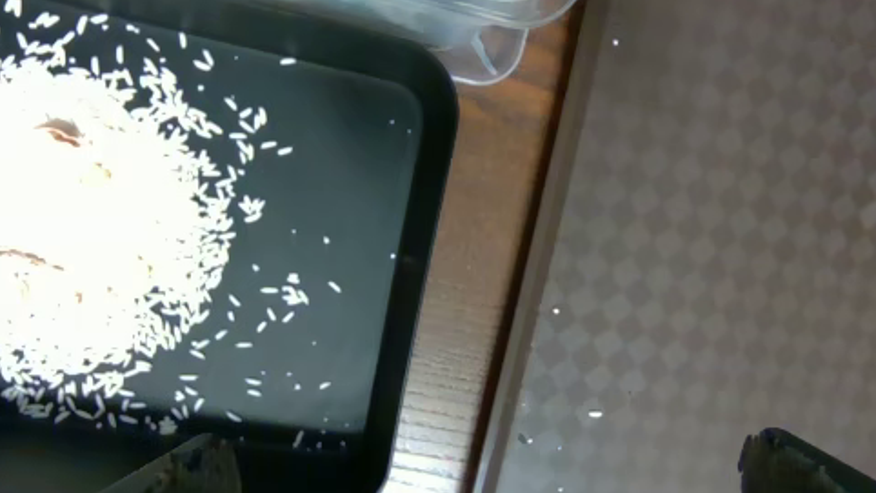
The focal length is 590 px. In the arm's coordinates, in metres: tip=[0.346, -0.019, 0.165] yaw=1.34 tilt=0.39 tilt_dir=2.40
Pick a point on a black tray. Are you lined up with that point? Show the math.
Black tray: pixel (362, 104)
Spot straight below the gripper: (407, 286)
Error right in the image: about -0.019 m
Error up in the image: about 0.078 m
Image right, in the arm's axes = (cos(yaw), sin(yaw)) = (cos(1.34), sin(1.34)) = (0.229, 0.973)
Image up, in the arm's axes = (-sin(yaw), cos(yaw)) = (-0.973, 0.229)
Move = error right * image right + error up * image up = -0.019 * (0.229, 0.973) + 0.078 * (-0.973, 0.229) = (-0.080, -0.001) m
Target = tip + move = (0.346, -0.019) + (-0.080, -0.001) = (0.266, -0.020) m
Distance to move = sqrt((-0.080)^2 + (-0.001)^2) = 0.080 m
Lined up (within 0.02 m)? 0.080 >= 0.02, so no
